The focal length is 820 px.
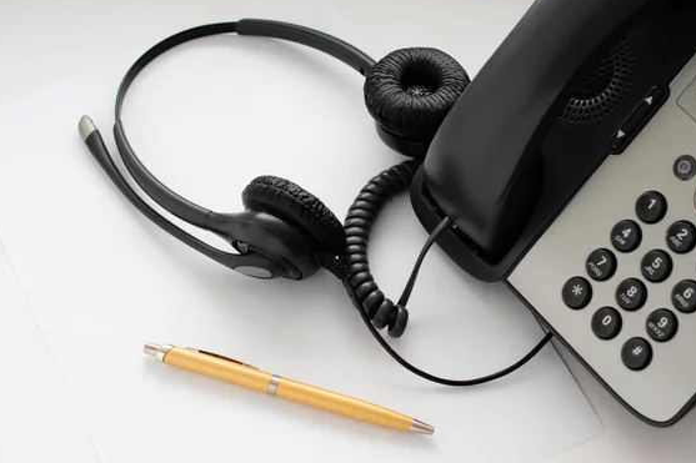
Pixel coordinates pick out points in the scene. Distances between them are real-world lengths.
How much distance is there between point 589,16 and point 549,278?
17 centimetres

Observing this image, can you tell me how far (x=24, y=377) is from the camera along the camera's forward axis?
55 cm

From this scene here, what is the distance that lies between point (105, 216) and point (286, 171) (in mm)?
142

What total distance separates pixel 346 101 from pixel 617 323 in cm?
29

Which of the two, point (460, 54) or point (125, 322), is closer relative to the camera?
point (125, 322)

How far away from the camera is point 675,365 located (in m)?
0.51

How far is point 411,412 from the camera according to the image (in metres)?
0.54

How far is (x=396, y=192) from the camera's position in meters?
0.64

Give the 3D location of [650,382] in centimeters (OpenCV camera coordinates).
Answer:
(19, 10, 52)

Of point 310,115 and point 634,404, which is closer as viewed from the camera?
point 634,404

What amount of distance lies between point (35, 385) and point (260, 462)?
0.52 ft

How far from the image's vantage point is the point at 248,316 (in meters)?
0.58

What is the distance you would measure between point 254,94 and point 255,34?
2.6 inches

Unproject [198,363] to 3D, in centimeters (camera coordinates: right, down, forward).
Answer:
(-10, 9, 55)

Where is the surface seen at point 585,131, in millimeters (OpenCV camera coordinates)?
(159, -67, 553)

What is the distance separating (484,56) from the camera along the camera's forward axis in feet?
2.35

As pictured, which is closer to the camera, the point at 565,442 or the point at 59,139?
the point at 565,442

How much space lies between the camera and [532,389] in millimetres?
559

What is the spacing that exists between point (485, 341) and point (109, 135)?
341 mm

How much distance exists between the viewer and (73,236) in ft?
2.00

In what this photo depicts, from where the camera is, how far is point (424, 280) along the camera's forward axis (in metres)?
0.61
